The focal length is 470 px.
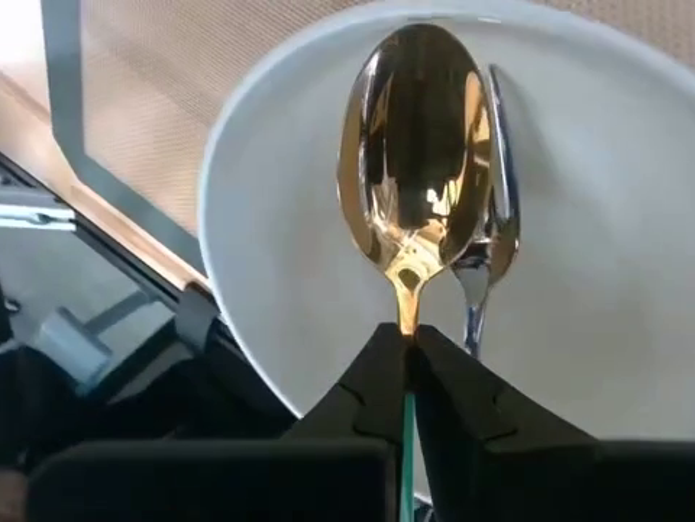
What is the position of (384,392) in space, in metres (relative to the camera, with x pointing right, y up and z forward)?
(0.006, -0.020, 0.071)

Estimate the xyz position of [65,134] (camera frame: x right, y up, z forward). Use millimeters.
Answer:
(-164, 74, 276)

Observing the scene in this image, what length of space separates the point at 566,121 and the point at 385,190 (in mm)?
73

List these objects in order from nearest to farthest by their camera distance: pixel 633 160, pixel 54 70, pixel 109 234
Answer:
pixel 633 160 → pixel 54 70 → pixel 109 234

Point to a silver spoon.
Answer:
(491, 238)

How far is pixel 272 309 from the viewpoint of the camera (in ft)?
0.54

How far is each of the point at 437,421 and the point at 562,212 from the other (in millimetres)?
103

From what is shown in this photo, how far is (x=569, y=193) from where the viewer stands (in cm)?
14.9

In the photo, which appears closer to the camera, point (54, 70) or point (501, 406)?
point (501, 406)

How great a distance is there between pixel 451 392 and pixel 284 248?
10.1 cm

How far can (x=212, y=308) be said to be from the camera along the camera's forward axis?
0.29 metres

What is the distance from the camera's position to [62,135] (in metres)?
0.28

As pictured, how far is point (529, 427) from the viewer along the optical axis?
60mm

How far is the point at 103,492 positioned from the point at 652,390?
0.19 meters

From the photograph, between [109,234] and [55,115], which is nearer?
[55,115]

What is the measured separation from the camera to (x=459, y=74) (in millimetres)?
99

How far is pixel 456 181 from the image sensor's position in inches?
4.01

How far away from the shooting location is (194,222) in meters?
0.26

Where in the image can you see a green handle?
(407, 450)
